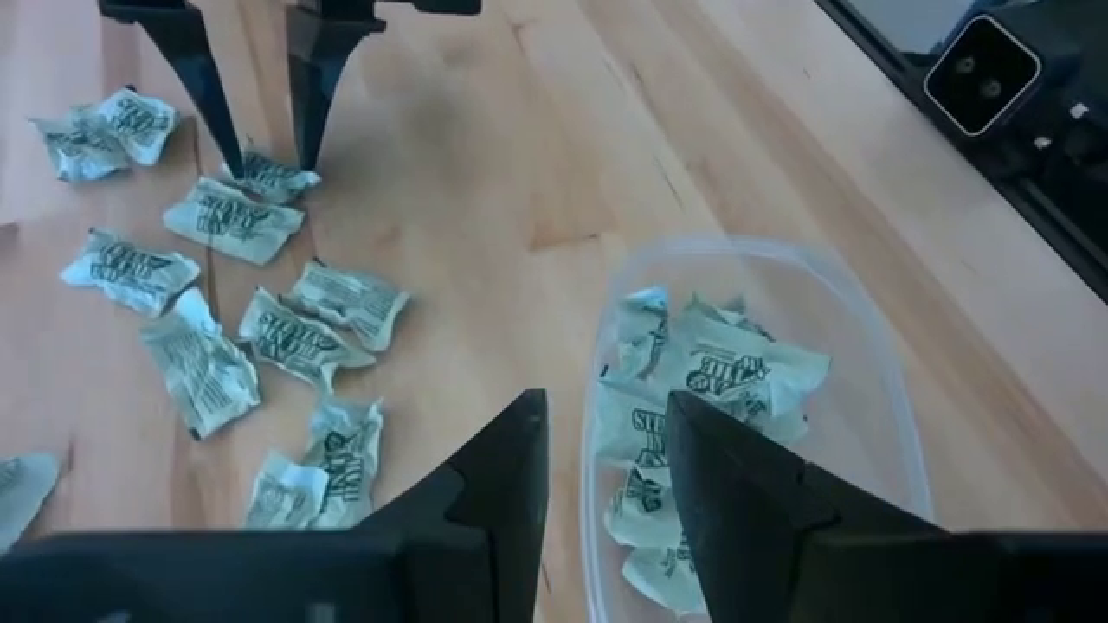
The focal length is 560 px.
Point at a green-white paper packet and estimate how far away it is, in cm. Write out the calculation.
Position in the image: (141, 276)
Edges: (118, 302), (140, 248)
Apparent size = sqrt((140 - 118)^2 + (302 - 248)^2) = 58 px
Physical size ≈ 2.5 cm
Distance = focal length * physical size / apparent size = 560 * 2.5 / 58 = 24.1 cm
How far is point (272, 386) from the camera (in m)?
0.217
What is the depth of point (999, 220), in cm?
26.6
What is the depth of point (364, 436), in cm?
20.3
